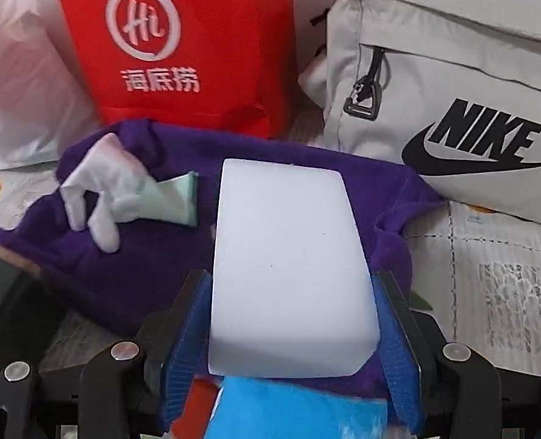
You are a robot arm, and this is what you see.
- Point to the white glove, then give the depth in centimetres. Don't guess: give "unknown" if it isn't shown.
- (106, 190), 33.0 centimeters
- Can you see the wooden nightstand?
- No
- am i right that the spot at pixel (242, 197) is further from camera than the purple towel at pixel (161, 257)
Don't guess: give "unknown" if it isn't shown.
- No
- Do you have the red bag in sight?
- Yes
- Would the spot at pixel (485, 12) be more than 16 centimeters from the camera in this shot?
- Yes
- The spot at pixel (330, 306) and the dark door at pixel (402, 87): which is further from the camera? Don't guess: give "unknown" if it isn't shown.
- unknown
